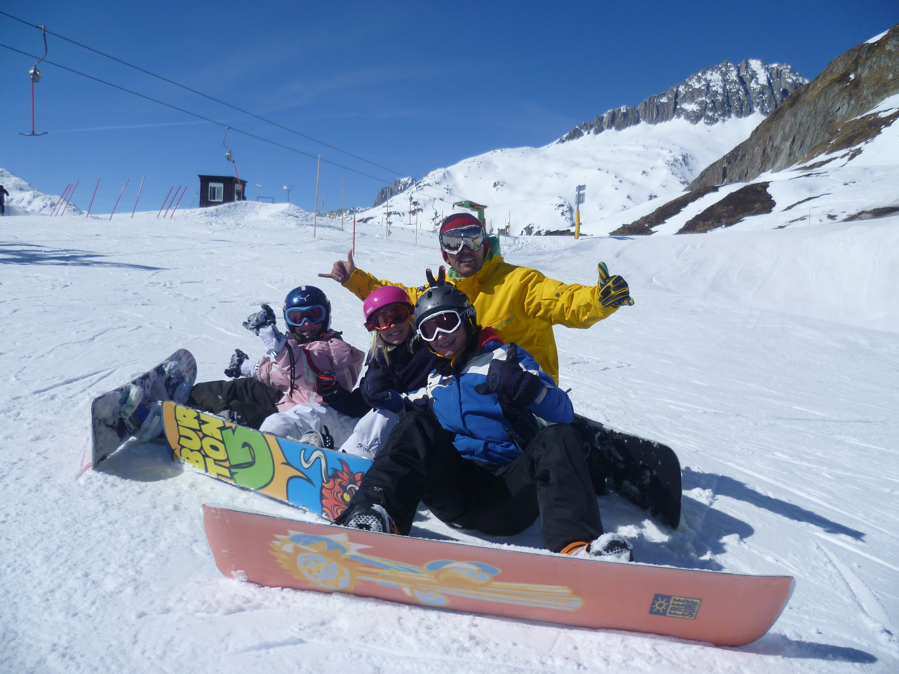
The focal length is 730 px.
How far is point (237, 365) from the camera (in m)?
3.025
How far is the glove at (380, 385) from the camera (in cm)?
236.0
